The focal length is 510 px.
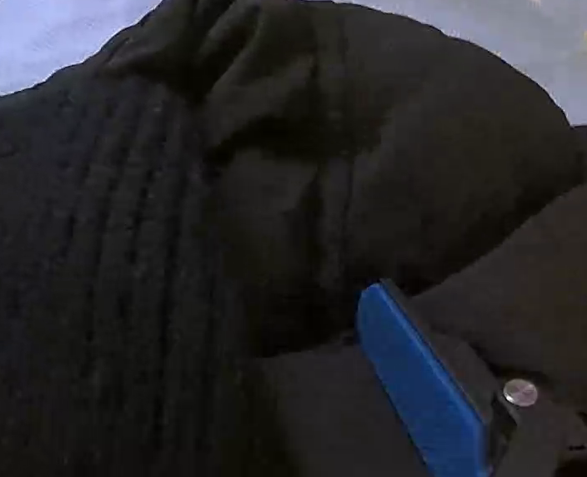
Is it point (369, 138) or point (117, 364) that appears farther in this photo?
point (369, 138)

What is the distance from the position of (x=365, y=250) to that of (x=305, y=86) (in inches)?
1.76

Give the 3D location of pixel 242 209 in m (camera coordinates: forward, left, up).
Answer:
(0.121, 0.012, 0.007)

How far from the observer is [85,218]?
100 mm

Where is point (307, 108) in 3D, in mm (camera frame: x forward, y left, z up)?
(130, -4, 33)

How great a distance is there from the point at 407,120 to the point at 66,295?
0.094 metres

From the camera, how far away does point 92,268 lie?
0.317 ft

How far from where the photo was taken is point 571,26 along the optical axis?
237mm

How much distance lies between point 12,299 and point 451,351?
3.38 inches

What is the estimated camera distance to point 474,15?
22.2cm

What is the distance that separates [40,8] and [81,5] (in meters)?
0.018

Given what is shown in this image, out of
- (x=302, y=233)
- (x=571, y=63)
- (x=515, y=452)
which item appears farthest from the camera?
(x=571, y=63)

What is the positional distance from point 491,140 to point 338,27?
0.055m

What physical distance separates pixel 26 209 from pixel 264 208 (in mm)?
55

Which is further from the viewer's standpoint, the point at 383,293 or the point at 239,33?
the point at 239,33

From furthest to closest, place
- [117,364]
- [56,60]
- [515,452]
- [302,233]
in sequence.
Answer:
[56,60]
[302,233]
[117,364]
[515,452]

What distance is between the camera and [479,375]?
8.6 cm

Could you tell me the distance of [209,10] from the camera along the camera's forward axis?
13.4 cm

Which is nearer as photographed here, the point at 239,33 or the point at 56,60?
the point at 239,33

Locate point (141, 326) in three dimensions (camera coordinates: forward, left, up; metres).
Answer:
(0.095, 0.028, -0.017)

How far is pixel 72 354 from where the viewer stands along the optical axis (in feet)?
0.295

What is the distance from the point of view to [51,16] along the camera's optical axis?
0.183m

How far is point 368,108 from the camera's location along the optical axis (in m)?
0.134
